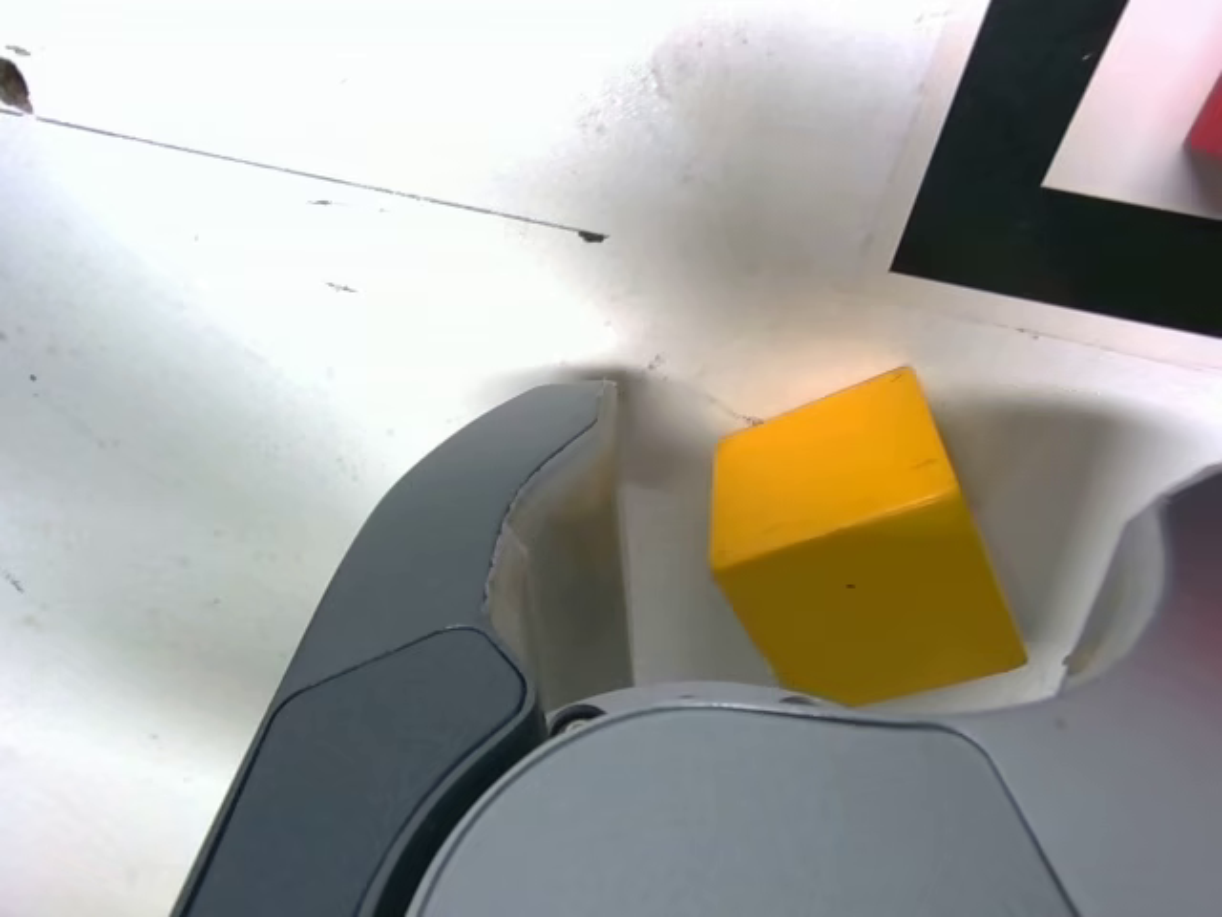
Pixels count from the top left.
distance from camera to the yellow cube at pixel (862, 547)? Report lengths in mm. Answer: 114 mm
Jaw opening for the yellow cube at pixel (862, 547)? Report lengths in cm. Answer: 3.9 cm
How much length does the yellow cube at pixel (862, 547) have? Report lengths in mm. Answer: 55 mm
